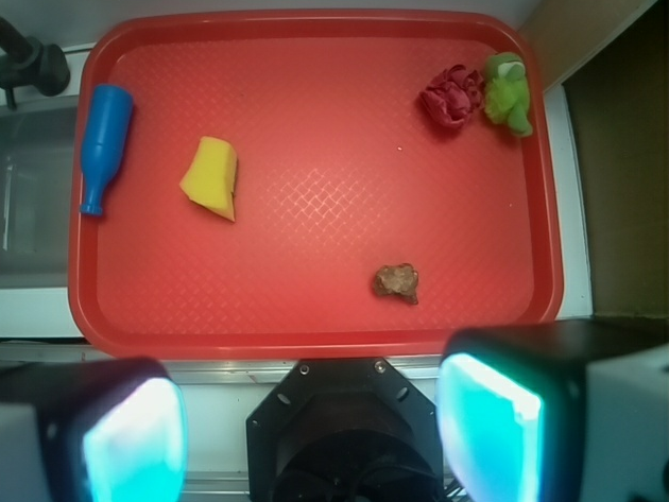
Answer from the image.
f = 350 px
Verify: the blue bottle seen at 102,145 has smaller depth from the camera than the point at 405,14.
yes
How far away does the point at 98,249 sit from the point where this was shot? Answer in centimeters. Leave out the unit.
27.8
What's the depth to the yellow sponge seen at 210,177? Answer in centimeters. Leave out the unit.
26.4
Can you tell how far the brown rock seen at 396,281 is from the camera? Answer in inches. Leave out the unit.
10.8
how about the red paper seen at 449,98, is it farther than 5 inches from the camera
yes
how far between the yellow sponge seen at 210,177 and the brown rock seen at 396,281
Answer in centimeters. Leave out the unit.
16.4
